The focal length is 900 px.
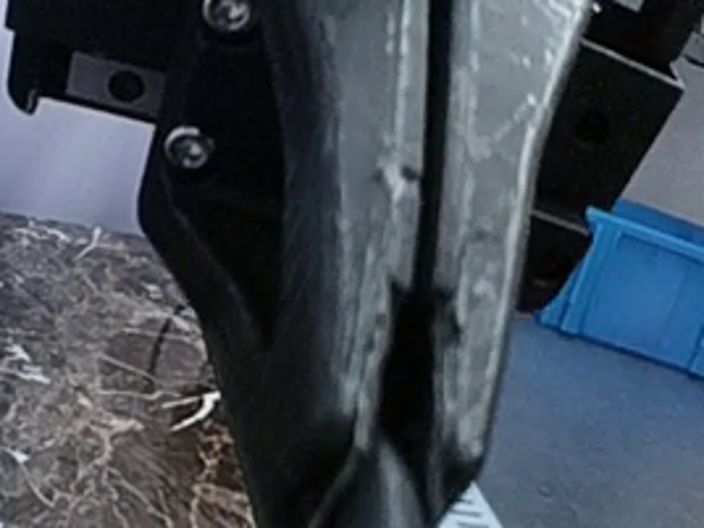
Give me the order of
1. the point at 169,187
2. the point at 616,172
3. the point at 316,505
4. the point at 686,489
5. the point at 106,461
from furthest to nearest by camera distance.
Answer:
the point at 686,489 > the point at 106,461 > the point at 616,172 > the point at 169,187 > the point at 316,505

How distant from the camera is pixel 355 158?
7.4 centimetres

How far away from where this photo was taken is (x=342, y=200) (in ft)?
0.233

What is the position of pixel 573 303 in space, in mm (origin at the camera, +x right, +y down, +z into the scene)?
(194, 31, 775)

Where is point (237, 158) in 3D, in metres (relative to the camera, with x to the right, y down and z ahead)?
(-0.015, -0.014, 0.120)

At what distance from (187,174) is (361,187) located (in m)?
0.052

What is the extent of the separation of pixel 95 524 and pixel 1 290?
23.7cm

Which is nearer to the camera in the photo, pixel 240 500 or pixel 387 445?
pixel 387 445

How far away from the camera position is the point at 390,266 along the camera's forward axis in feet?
0.229

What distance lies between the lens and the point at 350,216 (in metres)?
0.071

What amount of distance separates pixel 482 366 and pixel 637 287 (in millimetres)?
743

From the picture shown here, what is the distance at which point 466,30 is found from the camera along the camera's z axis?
86 mm

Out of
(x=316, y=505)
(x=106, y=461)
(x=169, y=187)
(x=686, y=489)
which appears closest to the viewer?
(x=316, y=505)

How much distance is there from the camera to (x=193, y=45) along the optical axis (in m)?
0.111

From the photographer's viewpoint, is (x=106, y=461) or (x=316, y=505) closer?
(x=316, y=505)

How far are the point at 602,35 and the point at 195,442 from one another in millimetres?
328

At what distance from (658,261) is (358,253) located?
2.441ft

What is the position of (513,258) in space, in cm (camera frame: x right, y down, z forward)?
(1.3, -0.1, 7.4)

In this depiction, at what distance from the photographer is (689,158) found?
1111 mm

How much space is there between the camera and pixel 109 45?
12.7cm

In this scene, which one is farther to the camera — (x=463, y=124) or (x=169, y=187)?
(x=169, y=187)

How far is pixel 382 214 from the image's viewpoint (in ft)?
0.236

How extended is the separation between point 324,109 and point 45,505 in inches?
11.80
